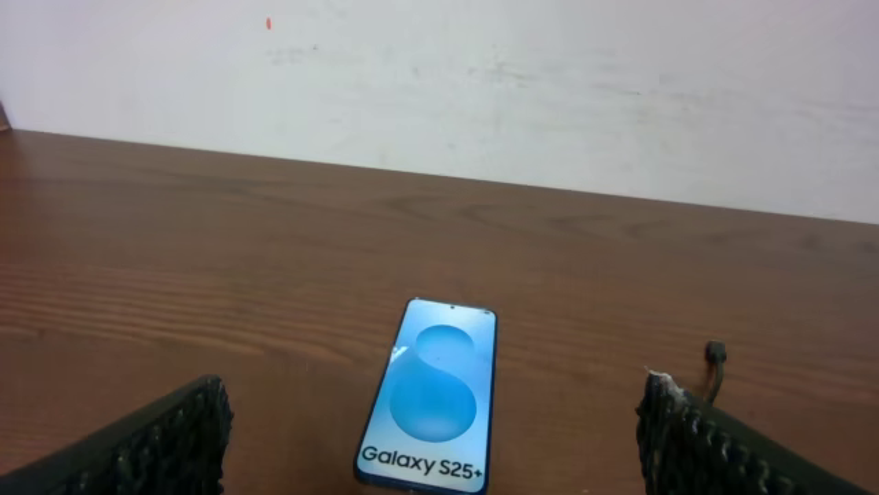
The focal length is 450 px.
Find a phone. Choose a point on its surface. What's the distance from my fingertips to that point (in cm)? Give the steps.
Where the fingertips would meet: at (438, 406), depth ≈ 9.5 cm
Phone: at (426, 440), depth ≈ 25.8 cm
Ahead = object depth - fingertip depth = 25.8 - 9.5 = 16.3 cm
Right of the fingertips ≈ -0.9 cm
Down from the fingertips ≈ 7.8 cm
Distance = sqrt(ahead^2 + right^2 + down^2) = sqrt(16.3^2 + (-0.9)^2 + 7.8^2) = 18.1 cm
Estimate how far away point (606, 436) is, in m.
0.286
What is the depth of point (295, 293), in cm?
36.9
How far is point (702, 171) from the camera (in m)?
0.613
